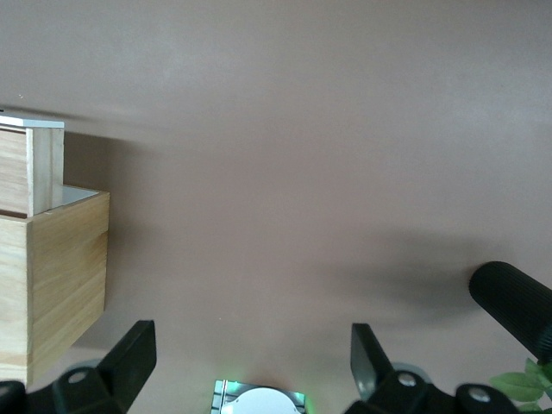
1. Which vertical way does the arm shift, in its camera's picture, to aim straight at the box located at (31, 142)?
Up.
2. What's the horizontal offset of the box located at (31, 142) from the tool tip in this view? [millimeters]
Left by 300 mm.
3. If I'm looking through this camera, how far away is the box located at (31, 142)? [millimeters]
420 mm.
